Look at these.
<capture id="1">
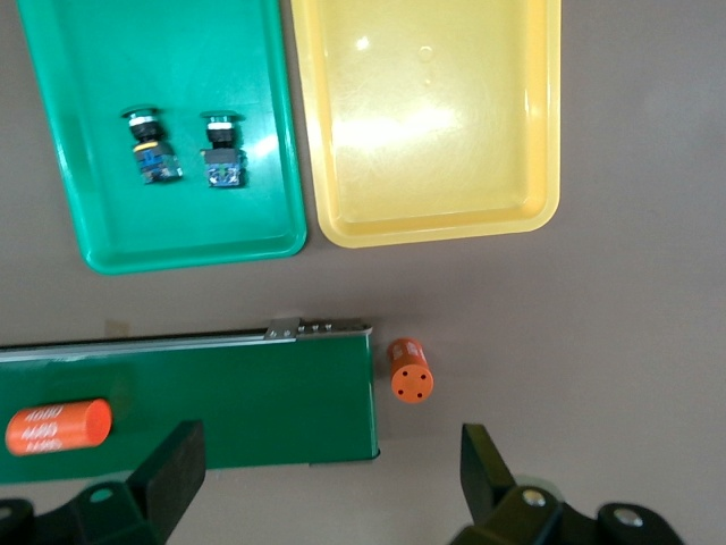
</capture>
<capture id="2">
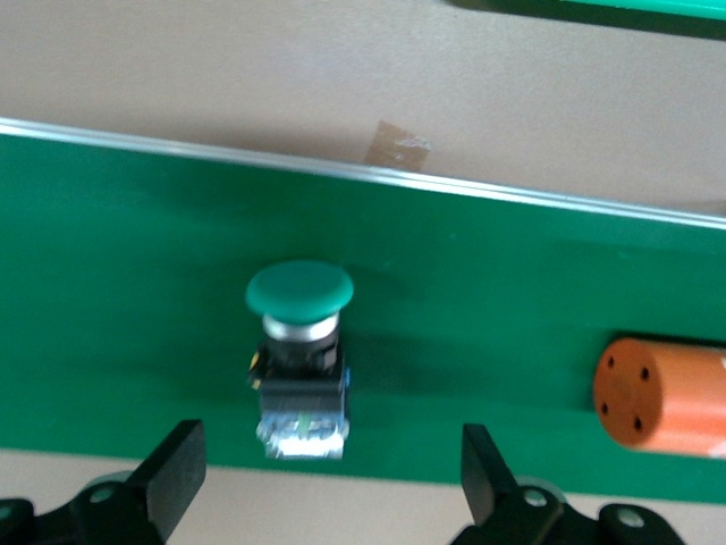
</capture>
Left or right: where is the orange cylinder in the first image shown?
left
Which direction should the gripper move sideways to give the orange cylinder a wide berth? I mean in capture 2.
left
